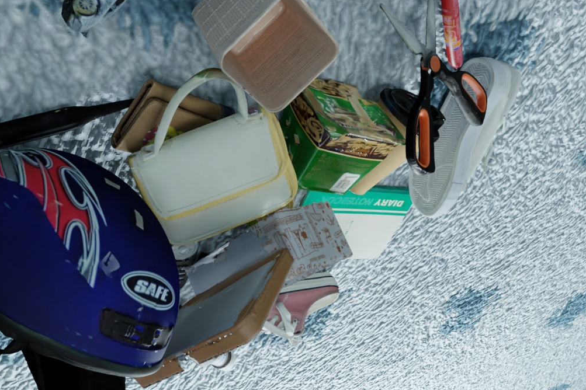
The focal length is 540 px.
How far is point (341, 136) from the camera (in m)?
0.584
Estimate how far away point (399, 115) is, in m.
0.651
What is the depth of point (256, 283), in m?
0.559
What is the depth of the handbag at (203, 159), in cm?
55.9
